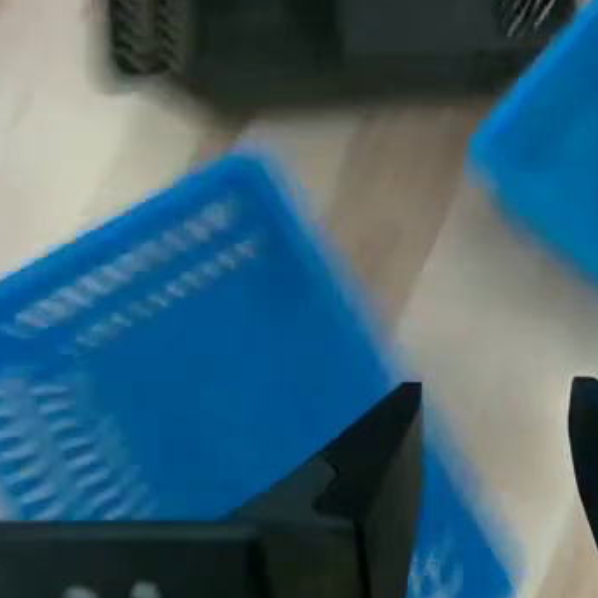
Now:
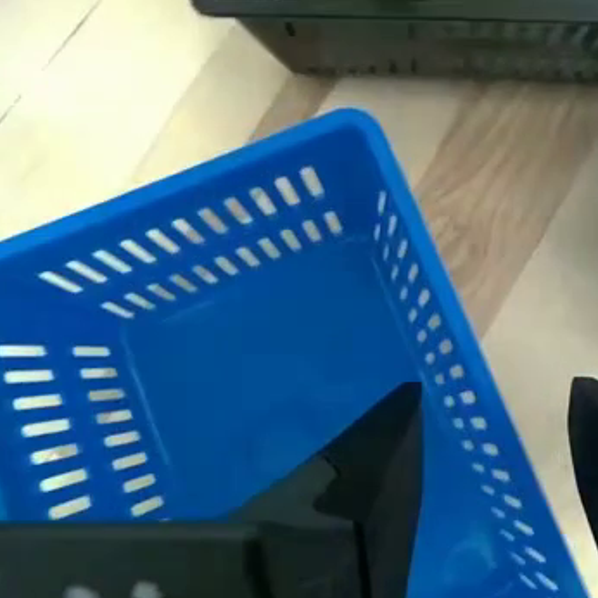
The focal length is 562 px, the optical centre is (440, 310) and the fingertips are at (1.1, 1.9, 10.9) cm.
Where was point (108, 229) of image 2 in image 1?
[50, 278]
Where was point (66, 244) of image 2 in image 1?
[20, 294]
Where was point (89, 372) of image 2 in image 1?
[55, 406]
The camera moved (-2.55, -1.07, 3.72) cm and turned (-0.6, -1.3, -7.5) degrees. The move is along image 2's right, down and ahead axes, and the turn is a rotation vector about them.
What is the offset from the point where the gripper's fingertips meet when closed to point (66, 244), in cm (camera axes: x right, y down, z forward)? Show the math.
In image 1: (20, 294)
Lens distortion: too large to triangulate
Estimated depth ≈ 13.0 cm
Right of the camera ≈ -8.8 cm
Down from the camera ≈ -1.5 cm
Offset = (right, down, depth) - fingertips = (-8.8, -1.5, 13.0) - (1.1, 1.9, 10.9) = (-9.9, -3.4, 2.1) cm
Is that point where the fingertips would close? no
